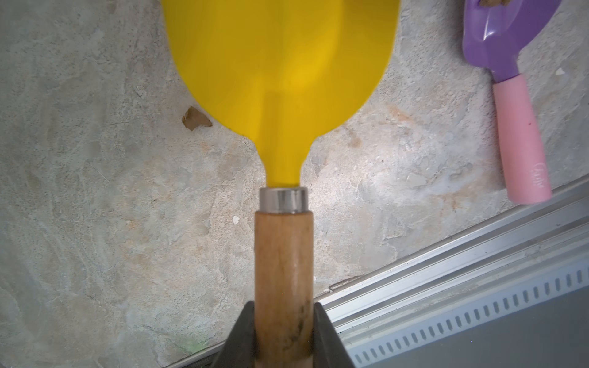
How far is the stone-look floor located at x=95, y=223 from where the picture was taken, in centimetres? 21.2 cm.
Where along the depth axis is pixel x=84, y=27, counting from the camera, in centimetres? About 15.6 cm.
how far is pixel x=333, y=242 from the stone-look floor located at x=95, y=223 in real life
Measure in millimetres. Around 249 mm, point to point.
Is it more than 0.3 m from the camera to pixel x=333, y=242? no
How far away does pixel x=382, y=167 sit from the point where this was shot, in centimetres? 19.3 cm.
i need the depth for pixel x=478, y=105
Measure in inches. About 6.9 in from the camera.
